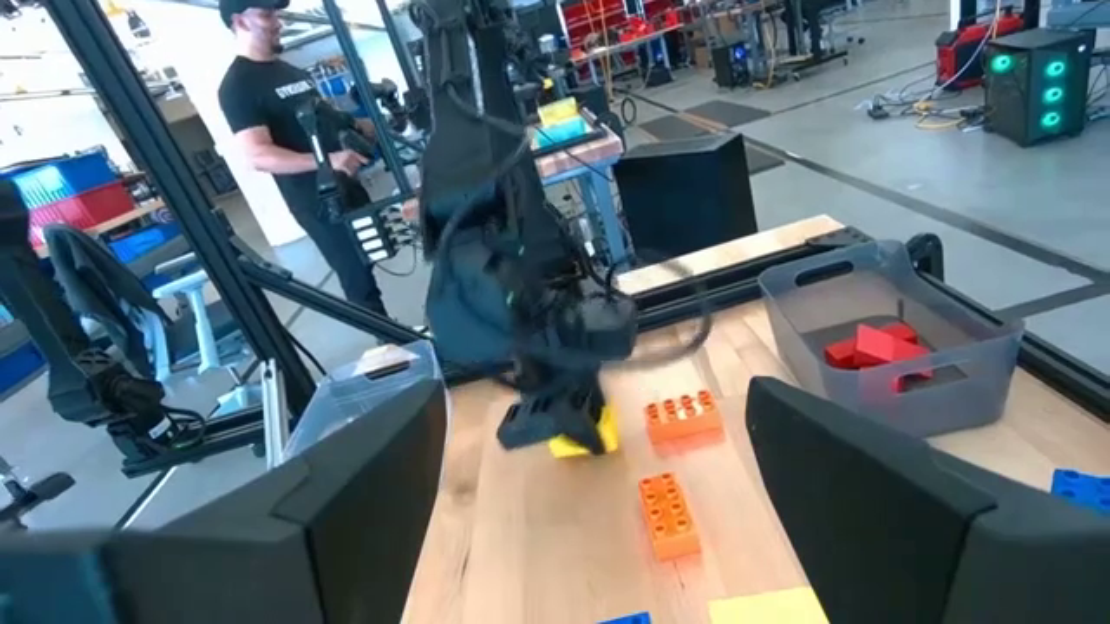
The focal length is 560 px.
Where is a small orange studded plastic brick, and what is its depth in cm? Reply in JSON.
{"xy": [672, 531], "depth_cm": 40.0}
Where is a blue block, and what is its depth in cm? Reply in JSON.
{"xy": [1084, 487], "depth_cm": 33.5}
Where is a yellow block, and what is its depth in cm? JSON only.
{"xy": [607, 423], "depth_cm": 52.1}
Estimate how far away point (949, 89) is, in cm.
389.8
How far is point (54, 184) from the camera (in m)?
3.087
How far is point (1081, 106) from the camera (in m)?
2.800
